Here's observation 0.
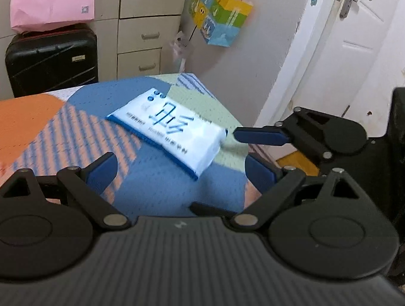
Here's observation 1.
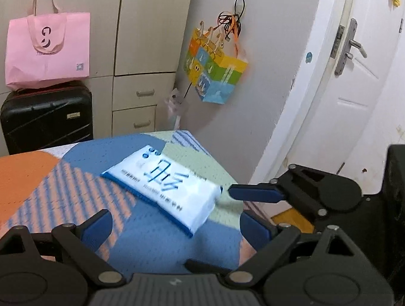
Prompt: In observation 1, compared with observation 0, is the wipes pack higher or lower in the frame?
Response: lower

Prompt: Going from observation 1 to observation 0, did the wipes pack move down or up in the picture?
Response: up

